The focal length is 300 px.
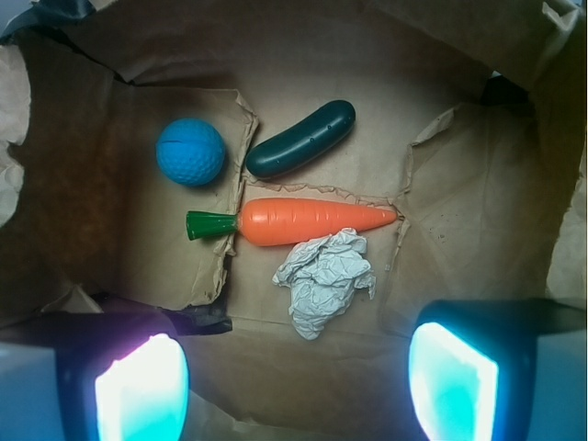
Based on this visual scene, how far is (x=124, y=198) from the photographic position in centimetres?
21.3

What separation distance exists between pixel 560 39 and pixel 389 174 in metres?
0.109

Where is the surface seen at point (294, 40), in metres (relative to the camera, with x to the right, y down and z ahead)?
(0.009, -0.110, 0.177)

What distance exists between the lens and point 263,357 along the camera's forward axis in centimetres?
19.5

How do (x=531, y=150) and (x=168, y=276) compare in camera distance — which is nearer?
(x=531, y=150)

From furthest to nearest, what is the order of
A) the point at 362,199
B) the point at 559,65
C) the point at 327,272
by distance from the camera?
the point at 362,199
the point at 327,272
the point at 559,65

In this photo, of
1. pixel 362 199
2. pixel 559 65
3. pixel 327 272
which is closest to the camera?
pixel 559 65

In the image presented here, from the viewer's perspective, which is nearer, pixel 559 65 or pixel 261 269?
pixel 559 65

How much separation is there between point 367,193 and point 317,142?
1.83 inches

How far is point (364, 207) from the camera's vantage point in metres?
0.185

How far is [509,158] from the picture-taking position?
167 mm

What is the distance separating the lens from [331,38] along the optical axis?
0.563 feet

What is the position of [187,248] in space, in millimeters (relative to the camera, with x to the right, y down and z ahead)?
(-62, 16, 205)

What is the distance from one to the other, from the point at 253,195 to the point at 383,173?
3.36 inches

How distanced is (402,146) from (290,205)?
81mm

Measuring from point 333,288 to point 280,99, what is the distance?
4.93 inches

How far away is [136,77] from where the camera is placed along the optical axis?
0.196 m

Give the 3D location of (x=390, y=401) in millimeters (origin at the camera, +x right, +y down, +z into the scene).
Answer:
(69, 109, 182)

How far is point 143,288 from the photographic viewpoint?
0.689ft

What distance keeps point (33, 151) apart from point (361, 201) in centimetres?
18.4

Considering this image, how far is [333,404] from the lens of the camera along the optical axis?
0.185m

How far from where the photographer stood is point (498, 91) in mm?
165
